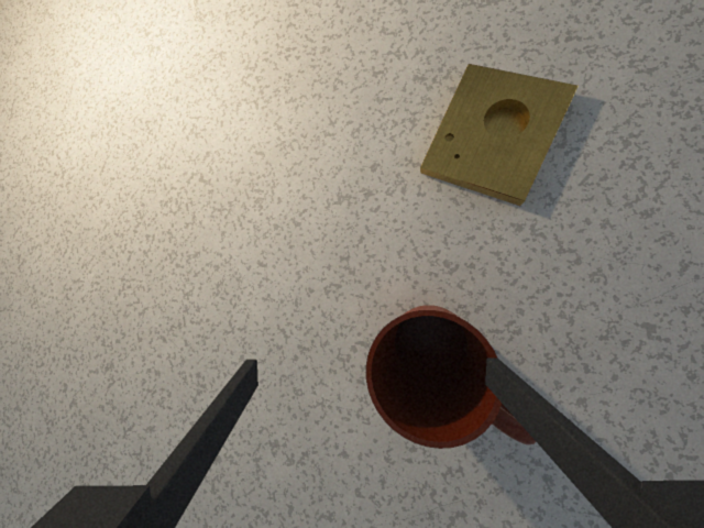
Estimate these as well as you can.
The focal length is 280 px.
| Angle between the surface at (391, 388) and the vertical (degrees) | 0 |
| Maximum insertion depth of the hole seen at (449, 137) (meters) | 0.004 |
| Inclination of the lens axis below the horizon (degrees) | 73 |
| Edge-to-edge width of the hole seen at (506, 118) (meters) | 0.036 |
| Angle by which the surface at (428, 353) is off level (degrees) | 0 |
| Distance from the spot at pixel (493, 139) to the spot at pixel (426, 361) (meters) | 0.200 |
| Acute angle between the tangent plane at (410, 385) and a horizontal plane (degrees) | 90 |
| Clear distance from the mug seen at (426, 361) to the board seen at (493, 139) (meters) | 0.107 |
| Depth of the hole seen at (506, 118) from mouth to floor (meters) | 0.012 |
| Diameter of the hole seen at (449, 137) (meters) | 0.008 |
